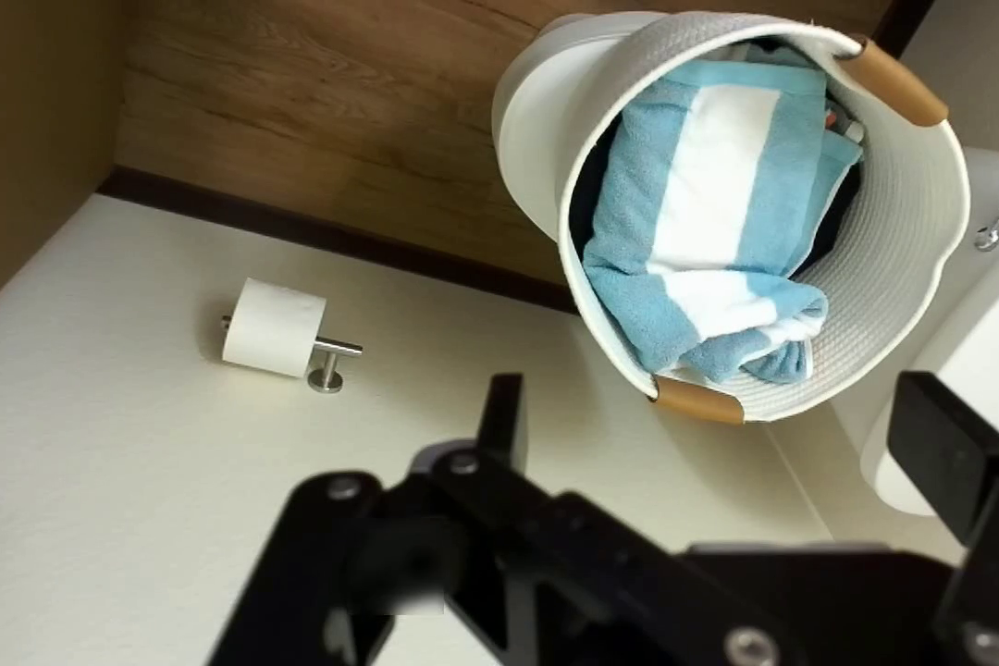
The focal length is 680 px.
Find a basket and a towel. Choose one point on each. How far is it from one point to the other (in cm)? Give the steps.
Basket: pixel (922, 228), depth ~ 73.5 cm
Towel: pixel (729, 163), depth ~ 70.0 cm
Offset in the image plane ~ 22.5 cm
Depth offset = 73.5 - 70.0 = 3.5 cm
Distance = sqrt(offset in the image plane**2 + depth offset**2) = sqrt(22.5**2 + 3.5**2) = 22.8 cm
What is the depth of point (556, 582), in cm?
8.7
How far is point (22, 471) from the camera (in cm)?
72.4
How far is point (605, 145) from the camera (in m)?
0.720
